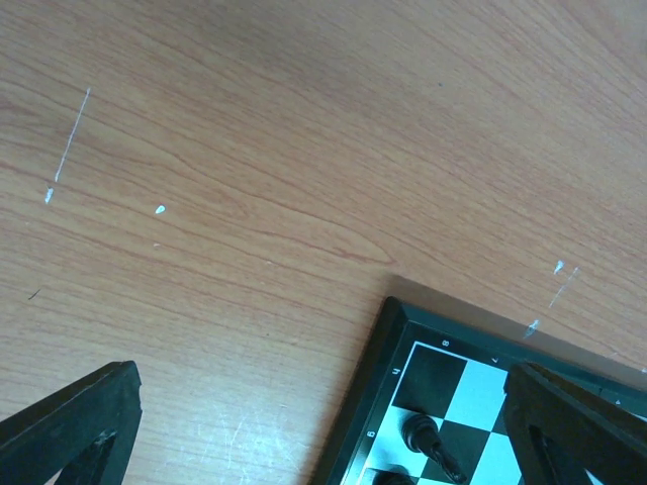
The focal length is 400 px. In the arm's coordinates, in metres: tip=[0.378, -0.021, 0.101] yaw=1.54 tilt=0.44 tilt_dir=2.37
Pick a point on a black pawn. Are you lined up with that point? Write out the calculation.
Black pawn: pixel (421, 434)
Where the gripper would land: (264, 300)
Error right in the image ≈ 0.066 m
Error up in the image ≈ -0.063 m
Image right, in the arm's axes = (cos(yaw), sin(yaw)) = (cos(1.54), sin(1.54)) = (0.031, 1.000)
Image up, in the arm's axes = (-sin(yaw), cos(yaw)) = (-1.000, 0.031)
Move = error right × image right + error up × image up = 0.066 × (0.031, 1.000) + (-0.063) × (-1.000, 0.031) = (0.065, 0.064) m
Goal = tip + move = (0.378, -0.021) + (0.065, 0.064) = (0.443, 0.043) m
Distance to move = √(0.065² + 0.064²) = 0.091 m
Lined up (within 0.02 m)? 0.091 ≥ 0.02, so no
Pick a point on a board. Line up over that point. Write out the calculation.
Board: pixel (432, 366)
Where the gripper would land: (264, 300)
Error right in the image ≈ 0.077 m
Error up in the image ≈ -0.035 m
Image right, in the arm's axes = (cos(yaw), sin(yaw)) = (cos(1.54), sin(1.54)) = (0.031, 1.000)
Image up, in the arm's axes = (-sin(yaw), cos(yaw)) = (-1.000, 0.031)
Move = error right × image right + error up × image up = 0.077 × (0.031, 1.000) + (-0.035) × (-1.000, 0.031) = (0.037, 0.076) m
Goal = tip + move = (0.378, -0.021) + (0.037, 0.076) = (0.415, 0.055) m
Distance to move = √(0.037² + 0.076²) = 0.085 m
Lined up before the move (within 0.02 m)? 0.085 ≥ 0.02, so no
